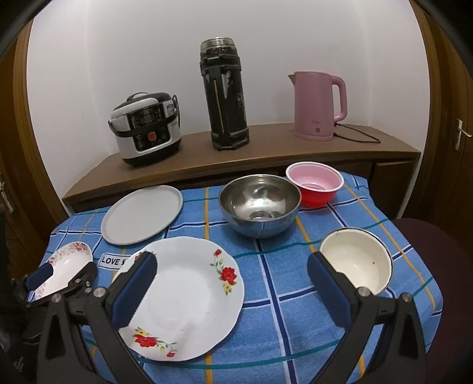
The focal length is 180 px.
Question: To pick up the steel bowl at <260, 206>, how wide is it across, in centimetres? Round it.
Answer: about 12 cm

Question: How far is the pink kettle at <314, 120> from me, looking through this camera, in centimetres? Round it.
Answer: about 48 cm

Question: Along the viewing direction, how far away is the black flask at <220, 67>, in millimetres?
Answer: about 358 mm

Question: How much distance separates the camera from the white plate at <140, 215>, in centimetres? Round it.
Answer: about 36 cm

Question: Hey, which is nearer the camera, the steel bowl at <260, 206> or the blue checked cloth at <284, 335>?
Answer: the blue checked cloth

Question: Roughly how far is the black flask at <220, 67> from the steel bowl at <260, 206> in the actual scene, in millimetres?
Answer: about 353 mm

